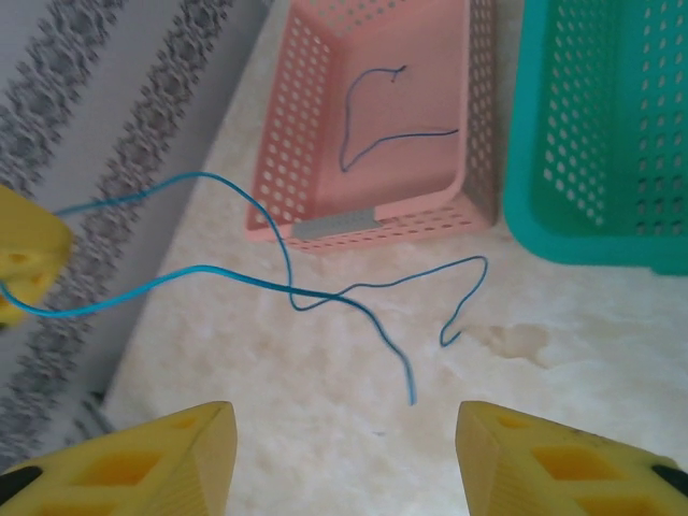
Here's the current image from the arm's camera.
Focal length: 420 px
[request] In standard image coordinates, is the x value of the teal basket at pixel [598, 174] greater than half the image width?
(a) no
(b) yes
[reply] b
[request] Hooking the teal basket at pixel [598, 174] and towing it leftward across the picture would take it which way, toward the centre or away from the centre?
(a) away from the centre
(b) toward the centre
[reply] b
